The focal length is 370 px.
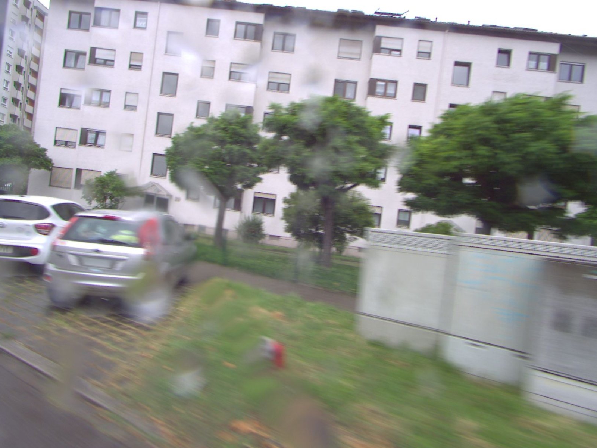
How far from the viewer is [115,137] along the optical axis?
2519 cm

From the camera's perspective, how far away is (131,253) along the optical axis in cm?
502

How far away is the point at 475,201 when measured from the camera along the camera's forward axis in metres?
8.69

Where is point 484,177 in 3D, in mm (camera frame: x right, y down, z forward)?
(4357, -1052, 8912)

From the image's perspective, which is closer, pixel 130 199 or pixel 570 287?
pixel 570 287

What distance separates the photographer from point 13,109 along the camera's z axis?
194 ft

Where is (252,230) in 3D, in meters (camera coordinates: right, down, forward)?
(-2.95, 0.38, 23.24)

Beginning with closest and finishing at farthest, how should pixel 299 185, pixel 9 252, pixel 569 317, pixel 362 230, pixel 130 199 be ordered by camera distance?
pixel 569 317
pixel 9 252
pixel 299 185
pixel 362 230
pixel 130 199

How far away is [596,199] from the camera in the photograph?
307 inches

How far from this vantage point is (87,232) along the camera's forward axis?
16.8 ft

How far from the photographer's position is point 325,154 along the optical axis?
9621mm

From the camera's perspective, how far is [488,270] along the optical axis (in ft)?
14.6

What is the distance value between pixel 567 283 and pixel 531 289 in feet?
1.61

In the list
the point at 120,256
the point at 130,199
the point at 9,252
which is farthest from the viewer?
the point at 130,199

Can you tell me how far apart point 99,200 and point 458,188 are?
20.2 m

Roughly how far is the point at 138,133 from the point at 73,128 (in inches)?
209

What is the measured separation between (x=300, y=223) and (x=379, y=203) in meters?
12.3

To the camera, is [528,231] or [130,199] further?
[130,199]

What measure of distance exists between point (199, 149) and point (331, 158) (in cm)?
484

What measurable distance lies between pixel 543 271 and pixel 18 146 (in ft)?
94.5

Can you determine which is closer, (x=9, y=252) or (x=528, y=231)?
(x=9, y=252)

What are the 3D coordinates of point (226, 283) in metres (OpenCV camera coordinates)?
(-1.60, 1.26, 7.98)

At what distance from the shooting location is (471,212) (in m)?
8.89
